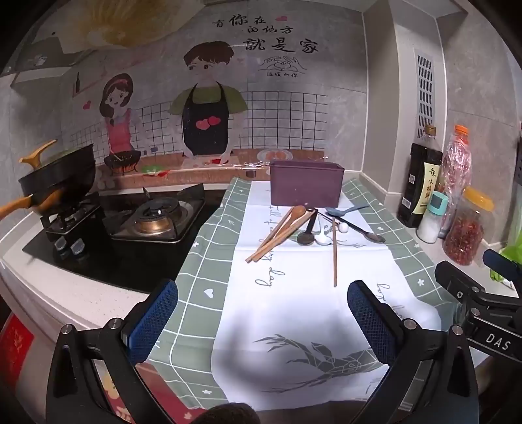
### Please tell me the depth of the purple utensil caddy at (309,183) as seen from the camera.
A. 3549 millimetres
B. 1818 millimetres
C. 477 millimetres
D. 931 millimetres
C

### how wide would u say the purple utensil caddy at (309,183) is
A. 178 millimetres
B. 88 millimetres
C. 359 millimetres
A

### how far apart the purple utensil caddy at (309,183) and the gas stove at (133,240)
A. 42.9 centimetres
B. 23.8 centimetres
A

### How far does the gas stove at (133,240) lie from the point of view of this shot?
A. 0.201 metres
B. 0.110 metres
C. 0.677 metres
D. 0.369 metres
D

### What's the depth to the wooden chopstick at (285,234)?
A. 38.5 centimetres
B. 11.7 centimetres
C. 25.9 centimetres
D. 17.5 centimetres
A

